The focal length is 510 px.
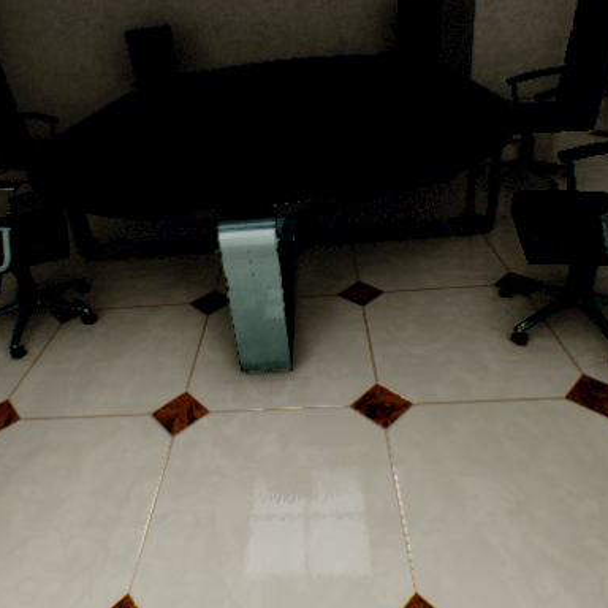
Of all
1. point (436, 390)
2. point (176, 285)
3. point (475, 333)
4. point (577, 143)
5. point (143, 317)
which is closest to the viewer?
point (436, 390)

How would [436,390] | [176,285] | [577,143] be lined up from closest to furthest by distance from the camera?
[436,390] → [176,285] → [577,143]

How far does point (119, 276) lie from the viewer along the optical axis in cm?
288

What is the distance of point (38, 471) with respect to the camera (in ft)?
5.83

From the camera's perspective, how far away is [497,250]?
2798 millimetres

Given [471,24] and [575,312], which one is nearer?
[575,312]

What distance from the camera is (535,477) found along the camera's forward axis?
1650mm

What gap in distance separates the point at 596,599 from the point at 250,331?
4.02 feet

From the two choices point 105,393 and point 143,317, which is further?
point 143,317

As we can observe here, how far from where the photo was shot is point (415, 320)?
7.66 ft

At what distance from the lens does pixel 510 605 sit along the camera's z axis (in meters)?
1.37

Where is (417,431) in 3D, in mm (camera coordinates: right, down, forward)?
(377, 417, 1820)

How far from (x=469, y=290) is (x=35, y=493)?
198 centimetres

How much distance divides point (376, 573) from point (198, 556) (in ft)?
1.59

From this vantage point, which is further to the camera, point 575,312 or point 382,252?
point 382,252

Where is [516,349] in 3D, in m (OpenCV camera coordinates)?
(0.85, 0.16, 2.13)

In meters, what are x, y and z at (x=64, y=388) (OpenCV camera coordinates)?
(-1.01, 0.34, 2.11)

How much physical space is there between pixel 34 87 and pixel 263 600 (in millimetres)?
6161

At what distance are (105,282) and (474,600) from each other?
7.51ft

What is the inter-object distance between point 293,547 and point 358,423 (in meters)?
0.49

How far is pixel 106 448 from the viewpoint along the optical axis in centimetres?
184

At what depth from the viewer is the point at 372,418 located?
1878 mm

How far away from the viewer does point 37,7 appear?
16.6ft
